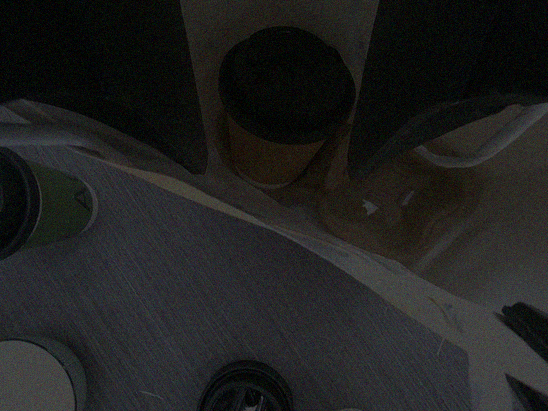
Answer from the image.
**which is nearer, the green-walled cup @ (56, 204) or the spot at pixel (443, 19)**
the spot at pixel (443, 19)

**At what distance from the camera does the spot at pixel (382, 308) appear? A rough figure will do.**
about 33 centimetres

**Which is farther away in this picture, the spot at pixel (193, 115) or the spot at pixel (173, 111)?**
the spot at pixel (193, 115)

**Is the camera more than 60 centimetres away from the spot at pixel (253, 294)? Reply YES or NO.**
NO

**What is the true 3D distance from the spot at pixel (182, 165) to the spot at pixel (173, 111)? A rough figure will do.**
about 3 centimetres

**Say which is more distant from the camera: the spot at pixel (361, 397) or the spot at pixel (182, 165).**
the spot at pixel (361, 397)

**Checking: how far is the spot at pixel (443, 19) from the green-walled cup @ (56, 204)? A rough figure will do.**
about 29 centimetres

